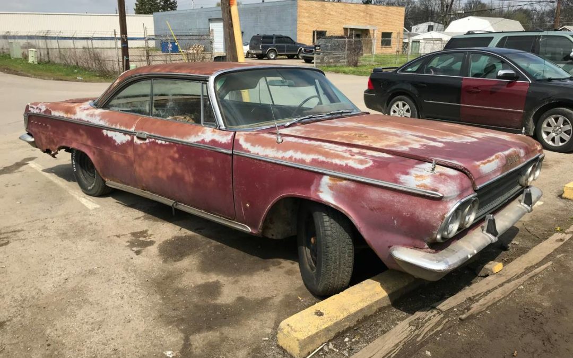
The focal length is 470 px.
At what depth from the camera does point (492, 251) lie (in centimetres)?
411

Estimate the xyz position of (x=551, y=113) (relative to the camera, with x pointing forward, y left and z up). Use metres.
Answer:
(7.30, -4.15, 1.03)

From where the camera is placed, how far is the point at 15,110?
1230cm

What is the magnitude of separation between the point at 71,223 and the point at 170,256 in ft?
4.70

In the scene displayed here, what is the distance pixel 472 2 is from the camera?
73.9m

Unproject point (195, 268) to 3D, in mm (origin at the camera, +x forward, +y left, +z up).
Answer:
(3861, 754, -739)

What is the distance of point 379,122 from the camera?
157 inches

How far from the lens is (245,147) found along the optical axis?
348 centimetres

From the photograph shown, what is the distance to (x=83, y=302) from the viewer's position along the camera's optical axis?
131 inches

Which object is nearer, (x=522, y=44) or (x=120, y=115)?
(x=120, y=115)

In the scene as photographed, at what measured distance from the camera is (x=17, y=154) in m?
7.71

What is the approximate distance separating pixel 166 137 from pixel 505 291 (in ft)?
9.72

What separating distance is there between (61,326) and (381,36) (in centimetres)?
4815

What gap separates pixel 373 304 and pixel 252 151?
1.37 metres

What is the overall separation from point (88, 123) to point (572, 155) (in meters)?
7.04

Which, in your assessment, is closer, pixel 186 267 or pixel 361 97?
pixel 186 267

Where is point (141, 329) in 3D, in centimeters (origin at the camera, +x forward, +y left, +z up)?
(302, 94, -98)

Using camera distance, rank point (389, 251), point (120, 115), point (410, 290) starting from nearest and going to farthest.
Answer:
point (389, 251)
point (410, 290)
point (120, 115)

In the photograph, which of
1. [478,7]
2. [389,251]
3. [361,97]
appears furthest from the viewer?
[478,7]

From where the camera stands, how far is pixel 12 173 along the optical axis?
21.8 ft

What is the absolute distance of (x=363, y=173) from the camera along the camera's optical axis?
9.36 feet

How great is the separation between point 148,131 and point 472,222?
2850 millimetres

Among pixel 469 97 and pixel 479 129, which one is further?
pixel 469 97
